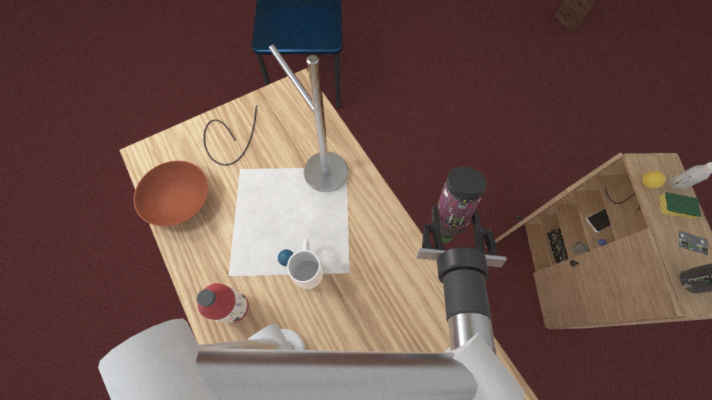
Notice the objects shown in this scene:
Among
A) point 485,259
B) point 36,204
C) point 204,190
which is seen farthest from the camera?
point 36,204

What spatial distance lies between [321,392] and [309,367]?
0.081 feet

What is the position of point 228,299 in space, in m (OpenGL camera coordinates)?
(-0.247, -0.193, -0.679)

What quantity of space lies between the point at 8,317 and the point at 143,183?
1.445 metres

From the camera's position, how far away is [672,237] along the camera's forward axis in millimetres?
1084

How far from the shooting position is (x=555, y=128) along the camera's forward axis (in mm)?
2100

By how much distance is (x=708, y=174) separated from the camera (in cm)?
105.3

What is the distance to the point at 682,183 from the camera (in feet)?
3.654

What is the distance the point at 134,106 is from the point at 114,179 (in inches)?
19.01

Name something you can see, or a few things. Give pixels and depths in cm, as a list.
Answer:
- ball [284,257]: 80.4 cm
- bottle [459,200]: 54.0 cm
- bowl [171,193]: 89.8 cm

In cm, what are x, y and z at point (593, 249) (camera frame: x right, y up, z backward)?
(90.0, -18.8, -132.6)

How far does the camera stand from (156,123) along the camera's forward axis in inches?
80.58

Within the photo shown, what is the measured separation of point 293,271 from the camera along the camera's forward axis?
2.661ft

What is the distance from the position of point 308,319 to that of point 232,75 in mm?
1874

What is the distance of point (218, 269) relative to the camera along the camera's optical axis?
83.0 centimetres

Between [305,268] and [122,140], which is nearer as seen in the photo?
[305,268]

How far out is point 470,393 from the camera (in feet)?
1.278
